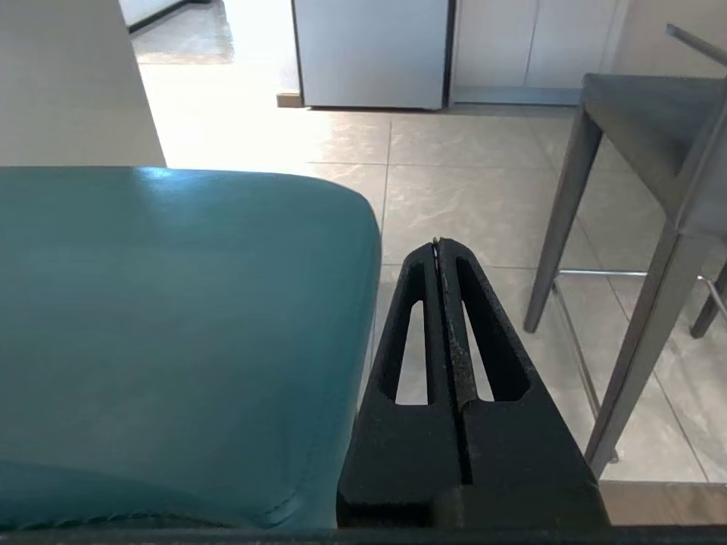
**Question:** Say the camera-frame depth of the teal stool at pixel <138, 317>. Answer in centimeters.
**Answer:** 26.4

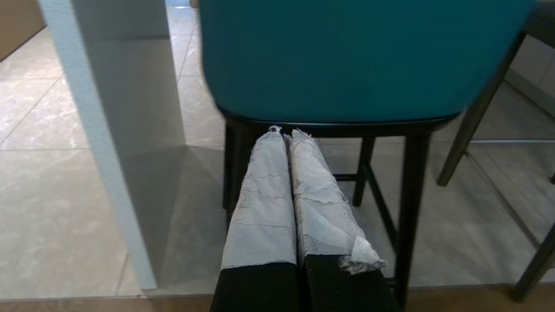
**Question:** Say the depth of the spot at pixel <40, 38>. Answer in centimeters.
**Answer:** 219.8

